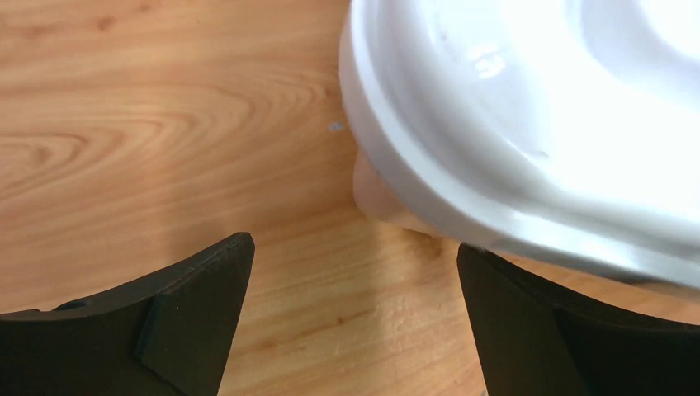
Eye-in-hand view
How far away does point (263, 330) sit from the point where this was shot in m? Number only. 0.178
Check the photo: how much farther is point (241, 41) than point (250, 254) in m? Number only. 0.055
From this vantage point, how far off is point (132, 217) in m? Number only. 0.176
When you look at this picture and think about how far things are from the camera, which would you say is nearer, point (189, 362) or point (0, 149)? point (189, 362)
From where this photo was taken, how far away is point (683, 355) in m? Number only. 0.048
